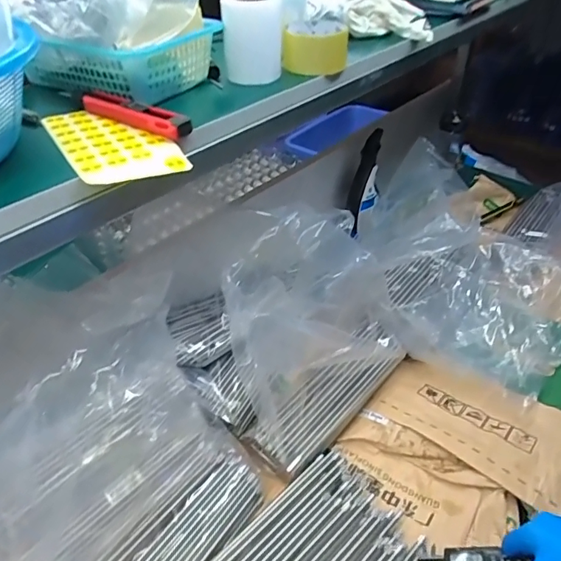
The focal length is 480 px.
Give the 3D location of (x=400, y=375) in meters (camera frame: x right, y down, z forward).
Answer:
(0.194, 0.155, 0.774)

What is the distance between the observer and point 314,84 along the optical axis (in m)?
0.591

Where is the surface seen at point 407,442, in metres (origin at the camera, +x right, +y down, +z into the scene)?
(0.182, 0.232, 0.682)

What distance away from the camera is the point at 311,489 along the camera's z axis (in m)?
0.613

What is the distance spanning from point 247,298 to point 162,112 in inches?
8.40

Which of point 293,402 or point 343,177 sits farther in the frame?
point 343,177

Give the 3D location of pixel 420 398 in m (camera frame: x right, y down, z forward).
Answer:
(0.218, 0.184, 0.744)

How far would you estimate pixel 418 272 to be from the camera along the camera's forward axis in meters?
0.838

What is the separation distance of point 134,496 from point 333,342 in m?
0.308

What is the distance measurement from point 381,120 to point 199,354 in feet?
3.817

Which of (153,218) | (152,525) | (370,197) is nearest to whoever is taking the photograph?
(152,525)

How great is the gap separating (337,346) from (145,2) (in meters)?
0.449

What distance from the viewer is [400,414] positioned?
2.331 feet

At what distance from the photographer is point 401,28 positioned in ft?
2.606

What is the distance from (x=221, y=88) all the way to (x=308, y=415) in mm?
441

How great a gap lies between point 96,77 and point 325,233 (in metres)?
0.331

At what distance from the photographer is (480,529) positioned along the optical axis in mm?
598

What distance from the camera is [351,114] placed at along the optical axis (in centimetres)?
148.5

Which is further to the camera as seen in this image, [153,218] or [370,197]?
[370,197]

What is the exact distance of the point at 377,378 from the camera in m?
0.724

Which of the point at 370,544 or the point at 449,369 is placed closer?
the point at 370,544

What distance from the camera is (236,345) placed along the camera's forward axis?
0.586 meters

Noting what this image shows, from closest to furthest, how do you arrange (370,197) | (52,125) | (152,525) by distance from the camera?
1. (52,125)
2. (152,525)
3. (370,197)
